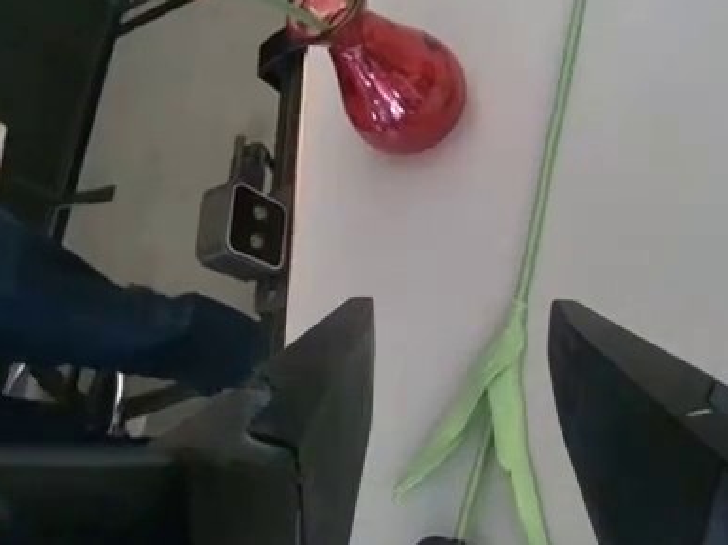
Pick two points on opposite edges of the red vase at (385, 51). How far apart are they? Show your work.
Real size ~ 5.1 cm
Endpoints: (340, 97), (410, 27)
Size in pixels = sqrt((410 - 340)**2 + (97 - 27)**2) = 99 px
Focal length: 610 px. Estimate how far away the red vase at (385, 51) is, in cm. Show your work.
Distance = focal length * real size / size in pixels = 610 * 5.1 / 99 = 31.4 cm
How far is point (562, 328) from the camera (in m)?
0.10
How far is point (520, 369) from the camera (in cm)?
28.1
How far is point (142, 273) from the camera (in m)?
1.72
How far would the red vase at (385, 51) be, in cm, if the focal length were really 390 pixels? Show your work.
Distance = focal length * real size / size in pixels = 390 * 5.1 / 99 = 20.1 cm
